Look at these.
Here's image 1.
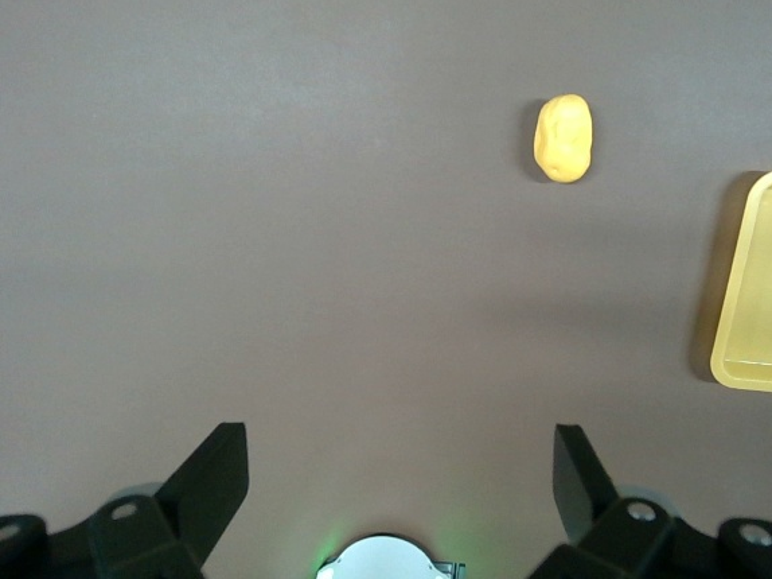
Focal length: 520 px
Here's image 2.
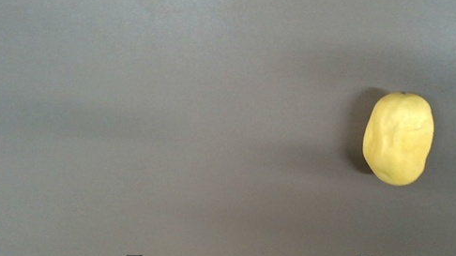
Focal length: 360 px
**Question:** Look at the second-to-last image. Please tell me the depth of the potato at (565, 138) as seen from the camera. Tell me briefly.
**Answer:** Roughly 0.516 meters.

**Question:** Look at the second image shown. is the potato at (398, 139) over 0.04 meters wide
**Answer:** yep

